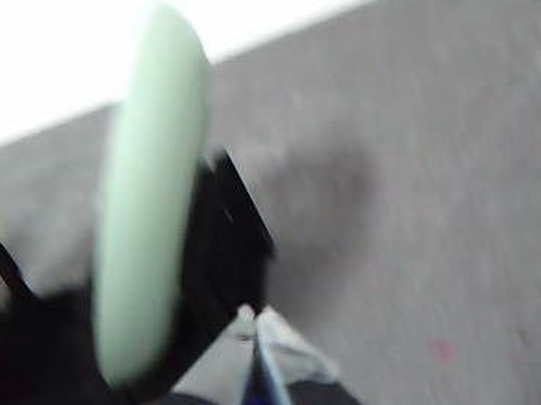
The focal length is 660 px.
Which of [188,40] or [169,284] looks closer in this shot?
[169,284]

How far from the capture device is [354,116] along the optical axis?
0.55 meters

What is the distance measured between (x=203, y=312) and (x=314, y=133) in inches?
10.27

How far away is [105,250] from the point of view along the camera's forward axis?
264 mm

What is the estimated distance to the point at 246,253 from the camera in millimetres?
402

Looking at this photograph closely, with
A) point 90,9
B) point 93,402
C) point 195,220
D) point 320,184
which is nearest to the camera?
point 195,220

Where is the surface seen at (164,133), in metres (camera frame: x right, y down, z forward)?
(-0.044, -0.029, 0.277)

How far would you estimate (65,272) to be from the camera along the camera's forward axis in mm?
528

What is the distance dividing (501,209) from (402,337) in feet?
0.34

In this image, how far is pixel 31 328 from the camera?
1.525 ft

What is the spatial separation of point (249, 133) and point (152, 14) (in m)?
0.29

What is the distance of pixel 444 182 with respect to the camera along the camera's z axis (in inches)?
16.89

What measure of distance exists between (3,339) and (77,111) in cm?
45.3

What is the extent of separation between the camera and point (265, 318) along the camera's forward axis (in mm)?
125

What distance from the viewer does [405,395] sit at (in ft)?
1.02

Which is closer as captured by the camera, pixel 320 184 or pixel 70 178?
pixel 320 184

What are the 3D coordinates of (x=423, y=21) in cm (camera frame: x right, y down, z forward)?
(14.7, -17.4, 64.5)

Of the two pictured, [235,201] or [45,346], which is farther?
[45,346]

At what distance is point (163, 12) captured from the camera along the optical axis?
0.32 meters

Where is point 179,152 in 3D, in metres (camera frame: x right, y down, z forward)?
(-0.039, -0.021, 0.284)

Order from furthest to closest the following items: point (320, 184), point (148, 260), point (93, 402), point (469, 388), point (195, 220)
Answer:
point (320, 184)
point (93, 402)
point (195, 220)
point (469, 388)
point (148, 260)

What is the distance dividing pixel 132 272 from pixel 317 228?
0.19 m

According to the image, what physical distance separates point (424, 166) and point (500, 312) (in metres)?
0.15
